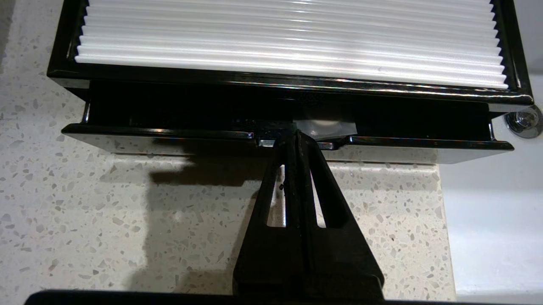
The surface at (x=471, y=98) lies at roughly 13 centimeters from the camera.
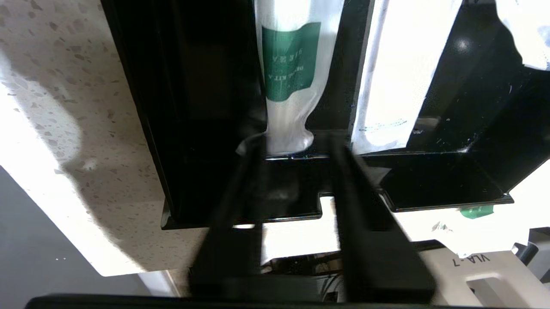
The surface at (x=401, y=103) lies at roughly 15 centimeters from the camera.
